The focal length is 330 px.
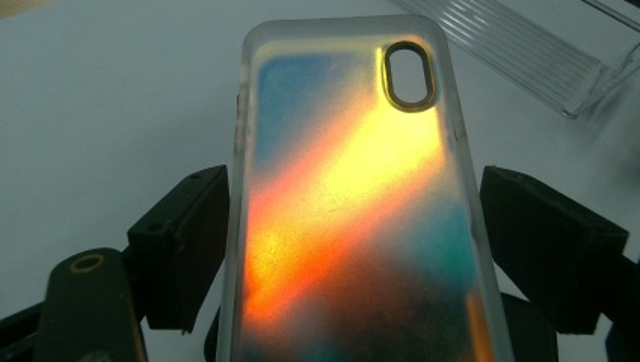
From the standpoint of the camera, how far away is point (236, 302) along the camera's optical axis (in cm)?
7.7

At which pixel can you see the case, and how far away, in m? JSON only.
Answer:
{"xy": [355, 187], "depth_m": 0.085}

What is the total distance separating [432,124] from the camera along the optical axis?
9.0cm

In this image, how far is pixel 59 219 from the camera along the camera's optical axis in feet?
0.556

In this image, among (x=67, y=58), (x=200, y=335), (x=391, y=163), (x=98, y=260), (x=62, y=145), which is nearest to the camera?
(x=98, y=260)

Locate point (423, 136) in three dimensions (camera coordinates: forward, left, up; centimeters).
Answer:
(8.9, -2.8, 1.2)

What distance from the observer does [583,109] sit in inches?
10.39

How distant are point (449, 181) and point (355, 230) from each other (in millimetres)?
27

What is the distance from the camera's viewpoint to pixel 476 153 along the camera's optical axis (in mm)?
229

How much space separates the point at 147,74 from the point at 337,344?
22.2 cm

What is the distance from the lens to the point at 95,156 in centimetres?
18.9

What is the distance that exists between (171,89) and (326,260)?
0.192 meters

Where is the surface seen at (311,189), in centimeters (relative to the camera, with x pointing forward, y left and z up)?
(8.5, 0.2, -0.2)

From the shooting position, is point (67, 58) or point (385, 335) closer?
point (385, 335)

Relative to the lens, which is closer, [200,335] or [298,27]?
[298,27]

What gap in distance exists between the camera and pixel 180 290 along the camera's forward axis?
0.068 m

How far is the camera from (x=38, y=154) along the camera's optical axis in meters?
0.185

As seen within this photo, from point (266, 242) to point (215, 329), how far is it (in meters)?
0.098
